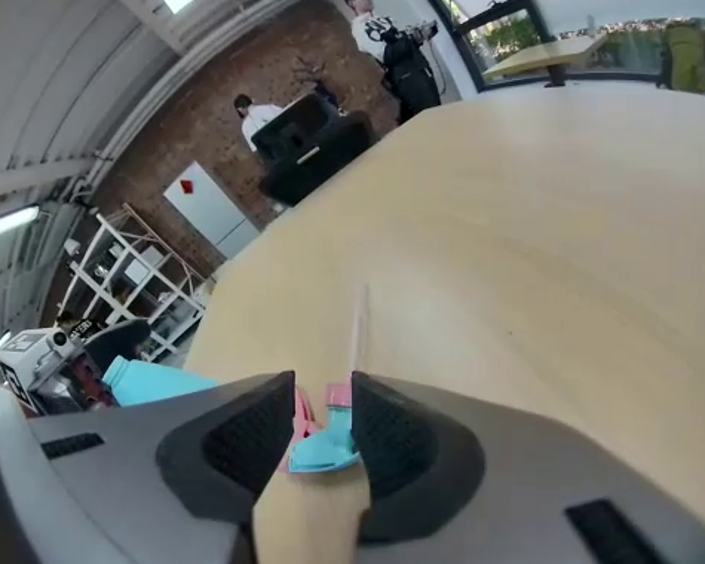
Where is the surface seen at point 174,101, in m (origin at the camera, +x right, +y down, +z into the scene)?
(-2.165, -2.263, 1.789)

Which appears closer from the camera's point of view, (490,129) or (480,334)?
(480,334)

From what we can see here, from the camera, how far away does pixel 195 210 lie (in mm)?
2046

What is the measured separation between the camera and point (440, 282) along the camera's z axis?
9.06 inches

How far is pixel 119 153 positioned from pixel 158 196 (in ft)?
2.603

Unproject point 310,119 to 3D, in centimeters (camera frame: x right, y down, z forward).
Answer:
(-13.0, -56.2, 66.2)

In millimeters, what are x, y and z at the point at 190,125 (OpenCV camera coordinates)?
(-1991, -1978, 2020)

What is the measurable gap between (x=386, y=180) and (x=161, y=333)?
4.365 m

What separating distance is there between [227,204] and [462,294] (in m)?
2.588

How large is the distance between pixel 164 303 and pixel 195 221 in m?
1.362

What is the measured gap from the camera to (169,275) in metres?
2.767

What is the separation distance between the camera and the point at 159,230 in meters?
2.478

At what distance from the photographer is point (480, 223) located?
0.815ft

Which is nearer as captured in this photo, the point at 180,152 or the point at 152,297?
the point at 180,152

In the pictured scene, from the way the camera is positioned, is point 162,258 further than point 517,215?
Yes

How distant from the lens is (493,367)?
15.8cm

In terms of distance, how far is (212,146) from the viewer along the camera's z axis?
225.4 cm

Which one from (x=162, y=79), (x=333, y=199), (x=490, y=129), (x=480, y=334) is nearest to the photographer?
(x=480, y=334)

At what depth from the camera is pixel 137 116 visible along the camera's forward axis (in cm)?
146.9

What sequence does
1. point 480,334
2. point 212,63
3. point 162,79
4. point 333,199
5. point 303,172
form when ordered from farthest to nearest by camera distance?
point 212,63 → point 162,79 → point 303,172 → point 333,199 → point 480,334

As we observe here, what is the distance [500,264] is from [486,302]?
0.141 ft

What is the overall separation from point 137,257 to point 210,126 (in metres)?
1.892

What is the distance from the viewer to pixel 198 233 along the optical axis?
271.1cm
